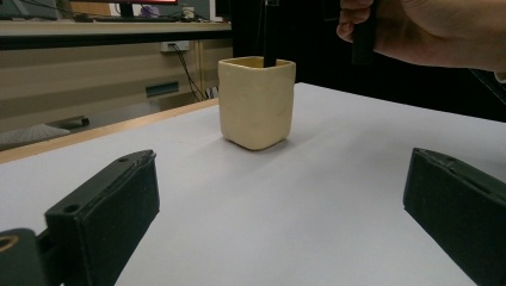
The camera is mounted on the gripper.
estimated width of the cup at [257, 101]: 9.9 centimetres
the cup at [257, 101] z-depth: 31.0 centimetres
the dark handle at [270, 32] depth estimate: 31.7 centimetres
